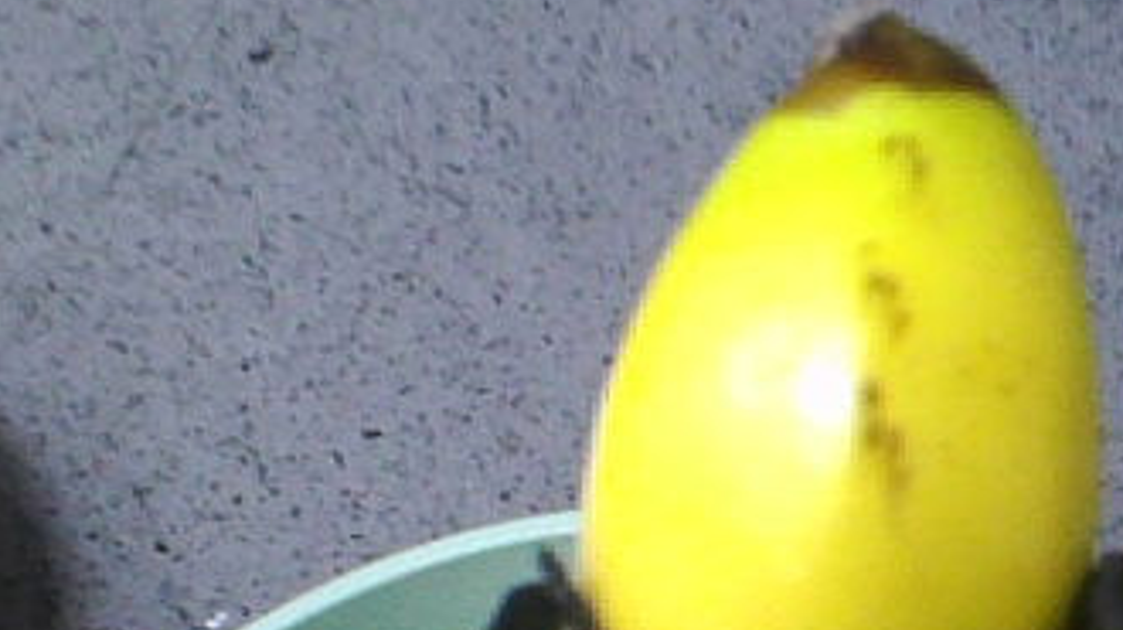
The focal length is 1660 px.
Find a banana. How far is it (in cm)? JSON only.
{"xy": [845, 434], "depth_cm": 9.1}
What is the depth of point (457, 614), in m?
0.235
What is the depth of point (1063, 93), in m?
0.376
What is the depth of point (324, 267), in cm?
37.5
